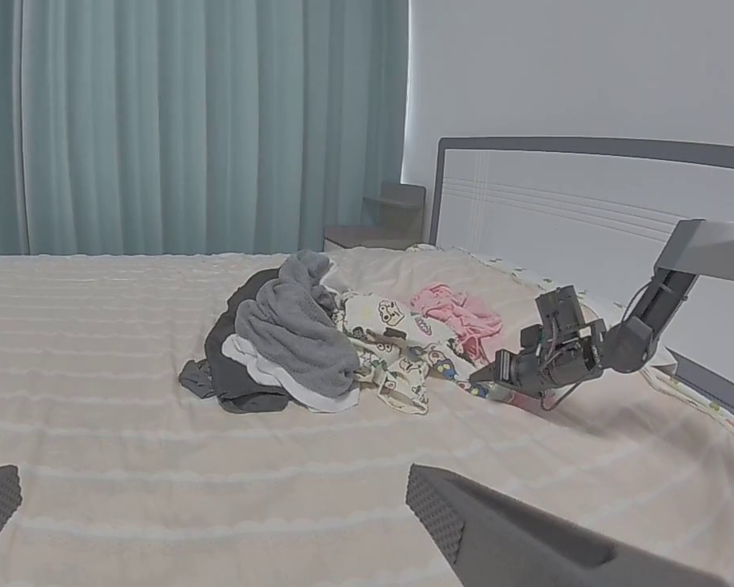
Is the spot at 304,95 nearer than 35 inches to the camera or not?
nope
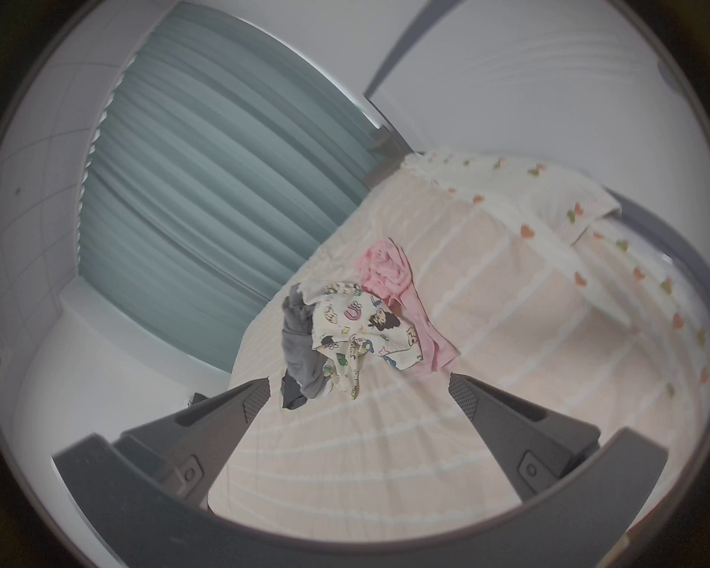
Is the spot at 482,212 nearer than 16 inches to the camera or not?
yep
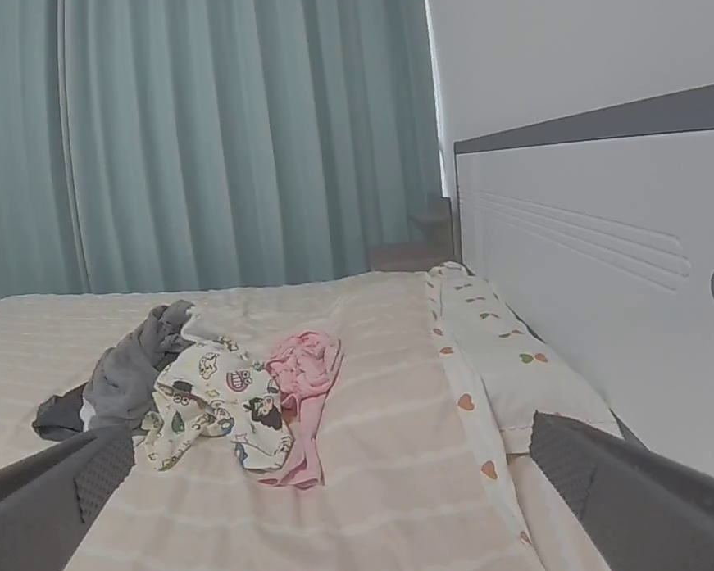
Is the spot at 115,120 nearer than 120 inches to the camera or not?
yep
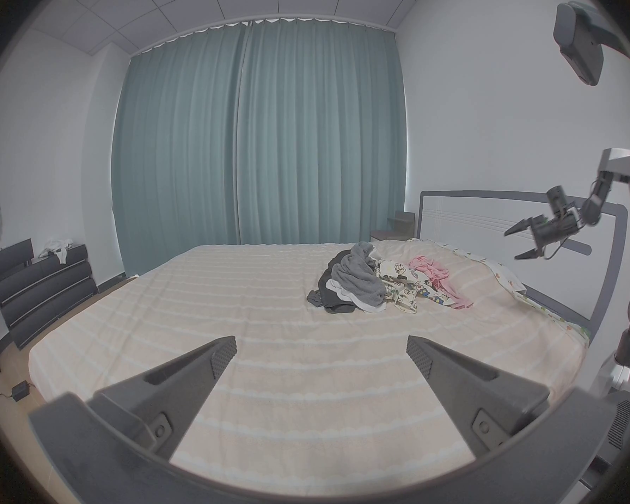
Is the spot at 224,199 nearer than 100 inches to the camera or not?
yep
